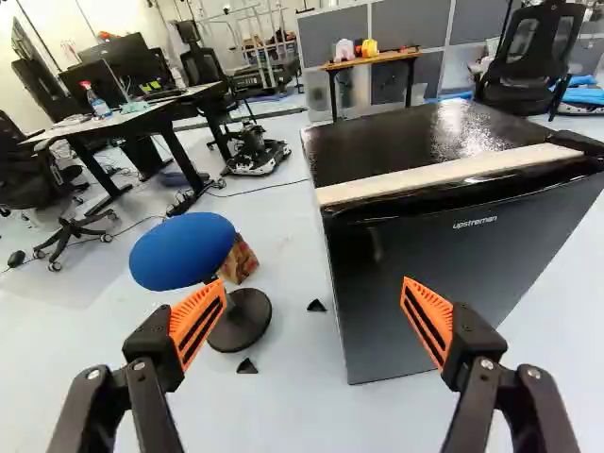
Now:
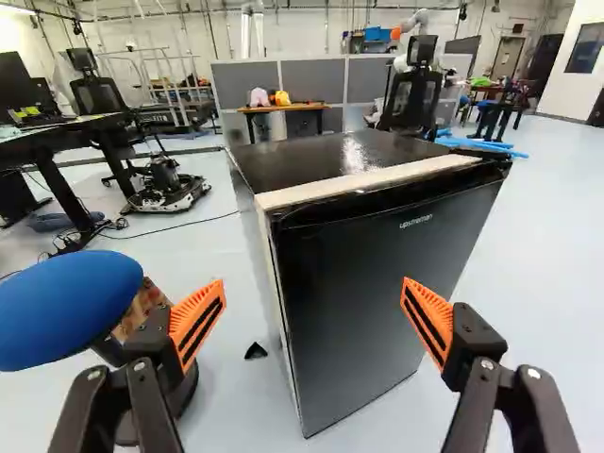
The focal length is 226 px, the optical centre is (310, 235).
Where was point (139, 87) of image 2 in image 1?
[234, 49]
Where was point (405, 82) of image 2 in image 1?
[528, 19]
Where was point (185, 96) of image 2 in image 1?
[273, 54]
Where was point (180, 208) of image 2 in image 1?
[265, 171]
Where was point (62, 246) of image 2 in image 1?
[182, 200]
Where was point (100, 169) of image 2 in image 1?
[206, 133]
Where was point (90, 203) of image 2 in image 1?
[199, 164]
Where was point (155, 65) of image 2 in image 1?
[247, 24]
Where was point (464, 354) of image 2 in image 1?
on the gripper
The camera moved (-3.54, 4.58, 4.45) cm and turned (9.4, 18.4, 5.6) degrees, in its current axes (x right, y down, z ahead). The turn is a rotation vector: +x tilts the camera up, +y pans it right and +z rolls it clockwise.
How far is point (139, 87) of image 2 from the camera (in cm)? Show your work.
Same point in image 1: (234, 49)
Lens distortion: small
Without the rotation = (234, 49) rotated by (-9.4, -18.4, -5.6) degrees = (137, 90)
Parallax in y = 90 - 87 = 3 px, too small to triangulate
Estimated depth ~ 509.3 cm
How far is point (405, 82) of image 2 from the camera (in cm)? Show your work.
Same point in image 1: (528, 19)
Lens distortion: too large to triangulate
Estimated depth ~ 163.3 cm
